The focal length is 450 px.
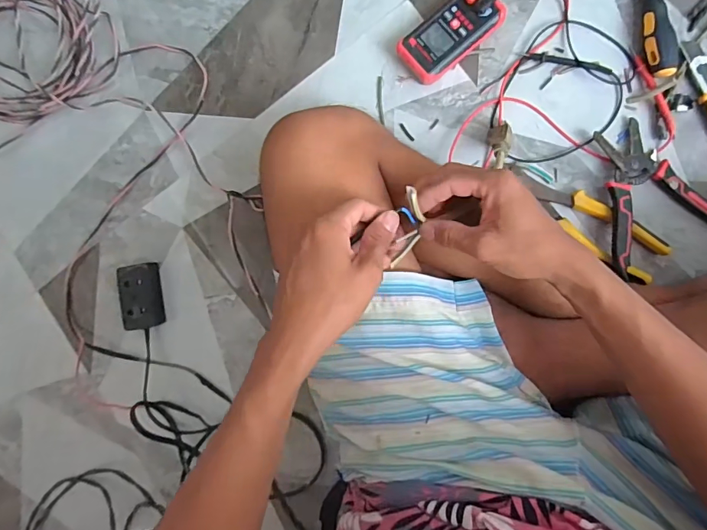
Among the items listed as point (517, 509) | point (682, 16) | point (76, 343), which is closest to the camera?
point (517, 509)

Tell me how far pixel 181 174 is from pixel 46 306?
0.823 ft

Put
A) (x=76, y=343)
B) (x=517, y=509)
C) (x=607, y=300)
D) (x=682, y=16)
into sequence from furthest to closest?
1. (x=76, y=343)
2. (x=682, y=16)
3. (x=517, y=509)
4. (x=607, y=300)

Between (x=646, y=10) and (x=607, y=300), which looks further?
(x=646, y=10)

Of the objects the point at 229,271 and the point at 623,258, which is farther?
the point at 229,271

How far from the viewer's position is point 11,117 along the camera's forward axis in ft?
2.073

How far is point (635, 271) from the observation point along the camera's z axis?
445 mm

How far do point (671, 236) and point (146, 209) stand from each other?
62.5 centimetres

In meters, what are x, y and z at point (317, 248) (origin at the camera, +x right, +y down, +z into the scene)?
(-0.023, -0.014, 0.320)

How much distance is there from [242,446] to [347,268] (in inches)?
5.21

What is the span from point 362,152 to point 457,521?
1.004 ft

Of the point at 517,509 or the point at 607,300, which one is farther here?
the point at 517,509

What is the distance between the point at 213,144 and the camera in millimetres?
566

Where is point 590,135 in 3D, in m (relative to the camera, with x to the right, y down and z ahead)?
(0.264, -0.144, 0.458)

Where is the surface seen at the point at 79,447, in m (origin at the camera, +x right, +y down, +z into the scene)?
(-0.340, 0.224, 0.643)

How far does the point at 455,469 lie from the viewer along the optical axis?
0.380 metres

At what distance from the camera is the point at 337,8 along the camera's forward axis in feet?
1.703

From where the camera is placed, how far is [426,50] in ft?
1.561

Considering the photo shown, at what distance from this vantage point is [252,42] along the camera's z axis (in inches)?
21.64

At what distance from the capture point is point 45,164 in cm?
62.5

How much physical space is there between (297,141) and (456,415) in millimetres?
276

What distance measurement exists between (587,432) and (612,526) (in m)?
0.069

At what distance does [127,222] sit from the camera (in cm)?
60.8
